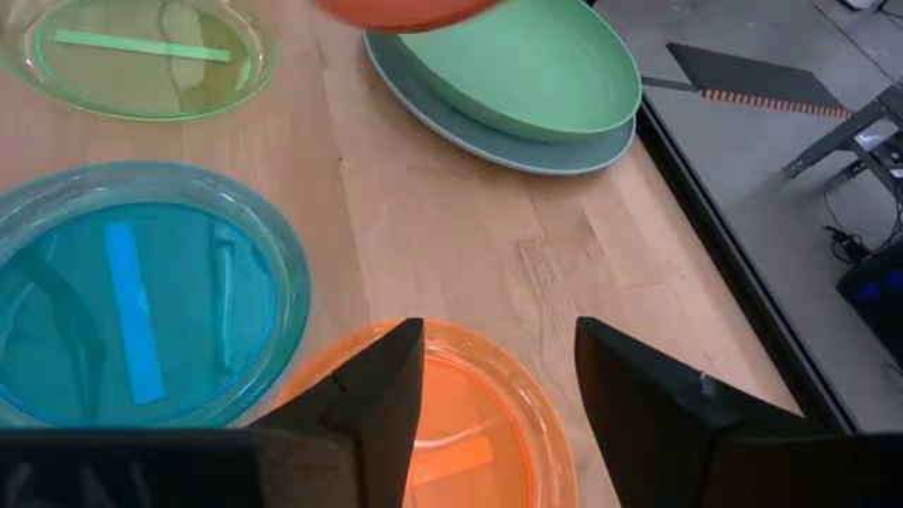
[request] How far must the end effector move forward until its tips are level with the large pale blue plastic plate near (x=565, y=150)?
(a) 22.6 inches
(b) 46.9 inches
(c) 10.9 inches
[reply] (c)
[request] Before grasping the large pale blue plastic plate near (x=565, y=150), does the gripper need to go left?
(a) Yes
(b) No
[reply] (b)
